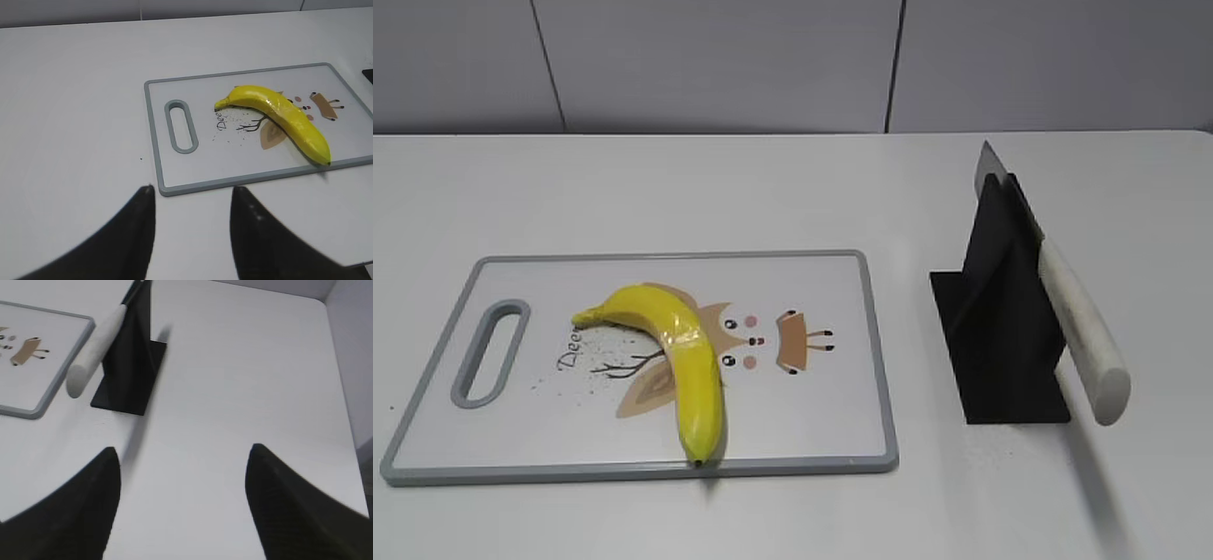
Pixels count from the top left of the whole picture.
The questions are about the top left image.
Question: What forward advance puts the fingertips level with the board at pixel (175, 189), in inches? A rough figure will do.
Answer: 9

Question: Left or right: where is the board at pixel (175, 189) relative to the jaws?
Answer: left

